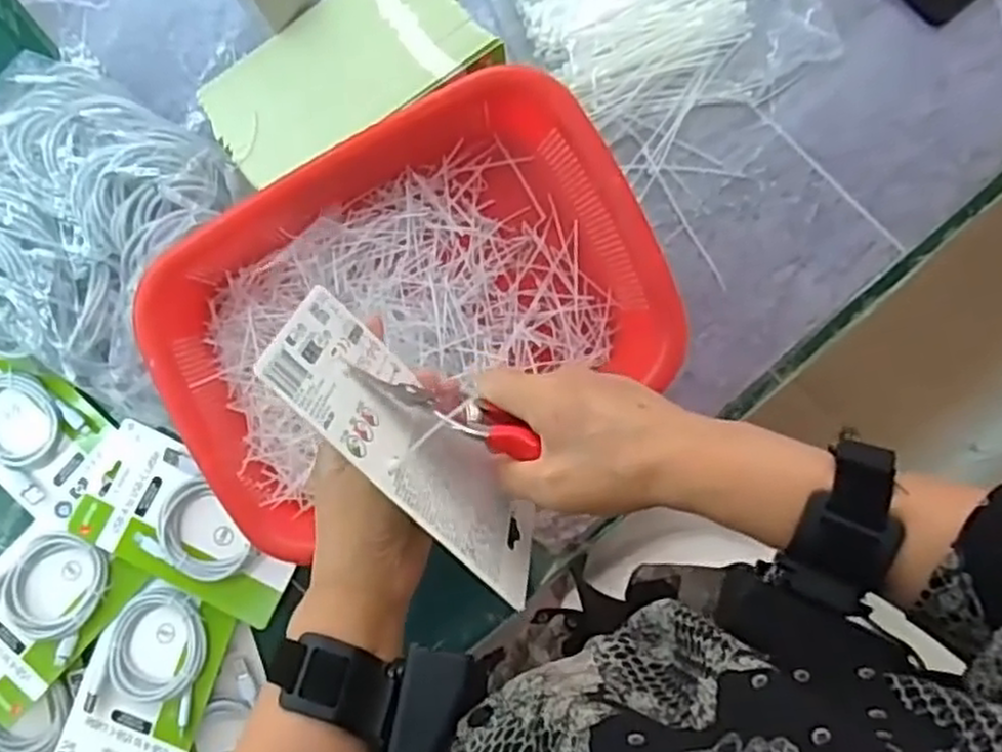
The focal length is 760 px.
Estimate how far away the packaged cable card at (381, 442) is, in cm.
40.1
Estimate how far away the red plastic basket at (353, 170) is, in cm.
54.1
